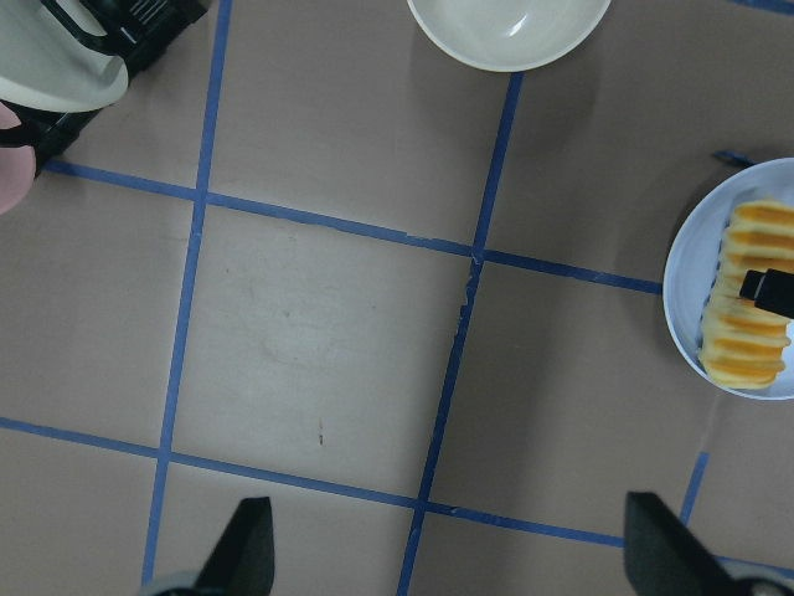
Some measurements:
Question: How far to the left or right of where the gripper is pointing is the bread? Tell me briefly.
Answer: Around 257 mm to the right.

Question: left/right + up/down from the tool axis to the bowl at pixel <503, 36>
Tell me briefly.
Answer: Shift it 65 mm to the right and 229 mm up.

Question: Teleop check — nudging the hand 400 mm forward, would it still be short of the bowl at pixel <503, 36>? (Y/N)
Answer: N.

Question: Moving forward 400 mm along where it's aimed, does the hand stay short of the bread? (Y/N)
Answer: N.

